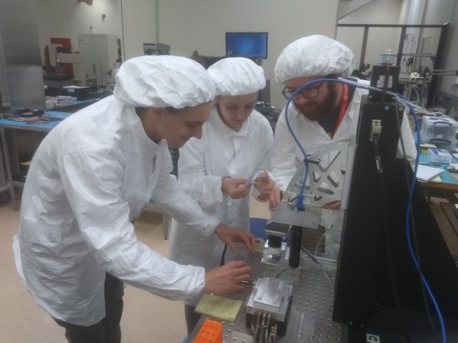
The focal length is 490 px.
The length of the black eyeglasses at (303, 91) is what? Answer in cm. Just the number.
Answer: 14.5
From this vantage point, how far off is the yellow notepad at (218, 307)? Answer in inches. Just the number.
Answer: 51.9
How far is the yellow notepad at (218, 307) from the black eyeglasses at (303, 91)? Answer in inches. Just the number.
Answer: 35.8
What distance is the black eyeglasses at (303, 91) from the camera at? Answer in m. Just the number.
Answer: 1.855
